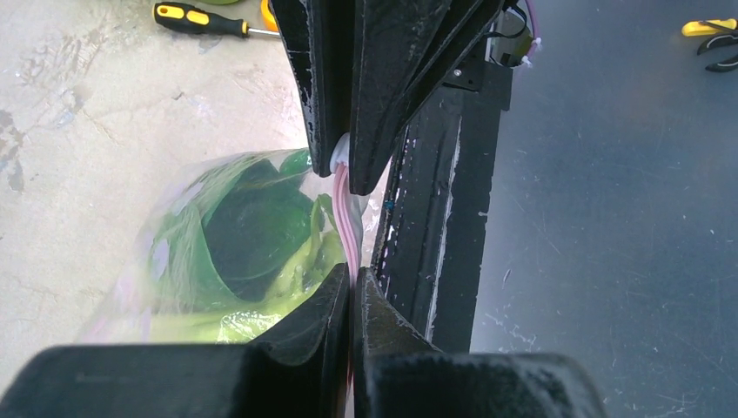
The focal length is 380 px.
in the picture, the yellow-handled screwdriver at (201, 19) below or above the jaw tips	above
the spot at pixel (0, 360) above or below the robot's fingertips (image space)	below
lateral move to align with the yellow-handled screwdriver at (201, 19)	19.1 cm to the left
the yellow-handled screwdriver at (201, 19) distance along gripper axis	36.7 cm
